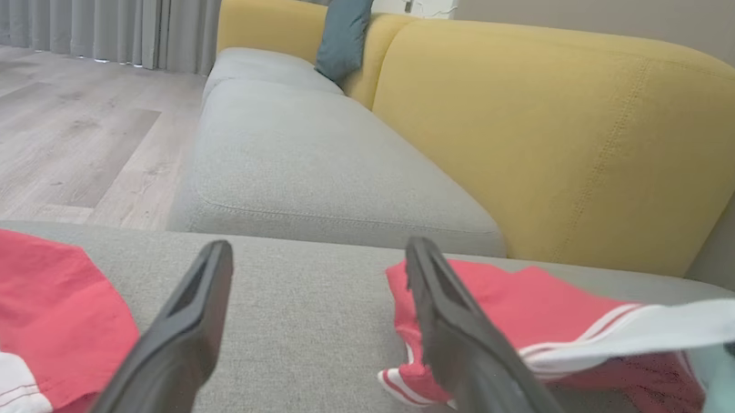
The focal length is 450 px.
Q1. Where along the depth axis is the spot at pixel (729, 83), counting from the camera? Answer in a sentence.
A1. In camera coordinates, the spot at pixel (729, 83) has a depth of 28.3 in.

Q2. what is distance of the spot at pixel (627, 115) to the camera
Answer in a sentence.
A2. Along the camera's viewing axis, the spot at pixel (627, 115) is 27.3 in out.

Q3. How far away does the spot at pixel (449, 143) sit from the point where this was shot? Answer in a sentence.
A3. The z-distance from the camera to the spot at pixel (449, 143) is 43.8 in.

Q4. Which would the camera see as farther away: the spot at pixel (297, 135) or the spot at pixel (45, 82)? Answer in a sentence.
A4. Of the spot at pixel (297, 135) and the spot at pixel (45, 82), the more distant from the viewpoint is the spot at pixel (45, 82).

